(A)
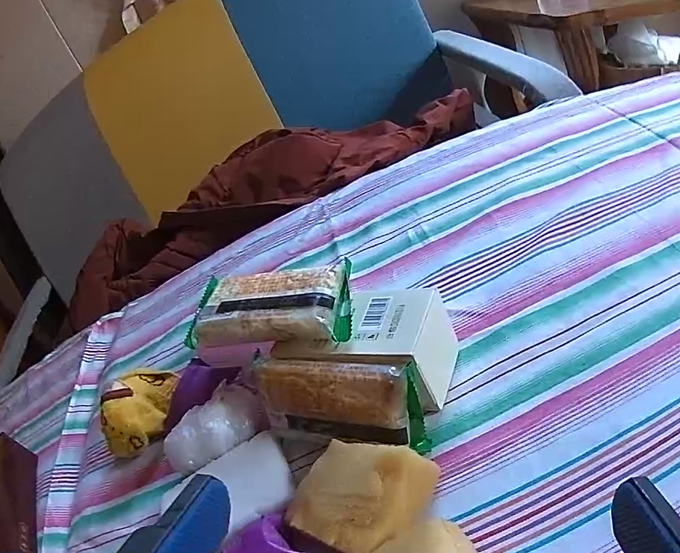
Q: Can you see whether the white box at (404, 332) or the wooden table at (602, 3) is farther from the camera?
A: Probably the wooden table.
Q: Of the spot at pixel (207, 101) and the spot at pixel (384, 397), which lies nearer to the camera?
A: The spot at pixel (384, 397) is in front.
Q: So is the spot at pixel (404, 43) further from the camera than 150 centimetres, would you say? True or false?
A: False.
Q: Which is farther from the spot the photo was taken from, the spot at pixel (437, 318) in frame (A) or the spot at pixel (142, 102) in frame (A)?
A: Looks like the spot at pixel (142, 102) in frame (A).
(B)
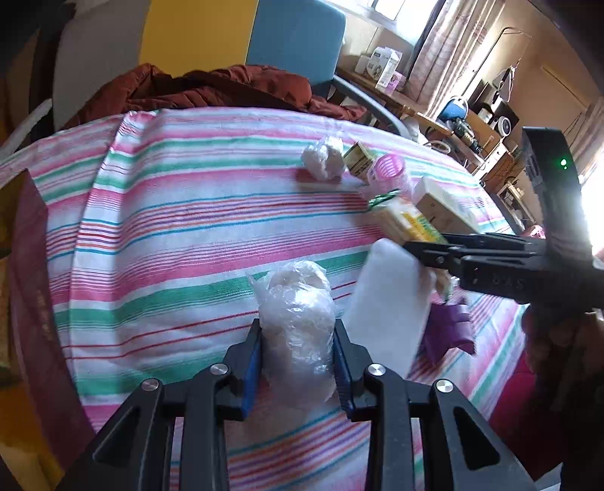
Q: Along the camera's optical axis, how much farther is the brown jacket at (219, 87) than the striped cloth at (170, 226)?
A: 18 centimetres, approximately.
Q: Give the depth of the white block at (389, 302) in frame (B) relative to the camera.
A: Somewhere near 14 centimetres.
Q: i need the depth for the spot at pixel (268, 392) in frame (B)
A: That's 12 centimetres.
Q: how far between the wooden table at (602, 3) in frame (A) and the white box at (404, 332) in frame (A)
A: Approximately 91 centimetres.
